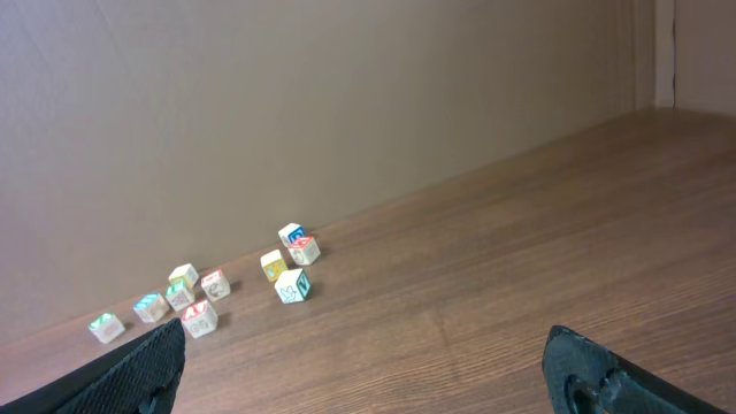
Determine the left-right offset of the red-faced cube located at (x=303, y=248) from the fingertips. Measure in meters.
0.090 left

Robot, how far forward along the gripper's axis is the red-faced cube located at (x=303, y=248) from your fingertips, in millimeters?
385

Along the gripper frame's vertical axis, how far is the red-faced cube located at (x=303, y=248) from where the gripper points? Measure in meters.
0.205 down

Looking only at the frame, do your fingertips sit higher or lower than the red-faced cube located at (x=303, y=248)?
lower

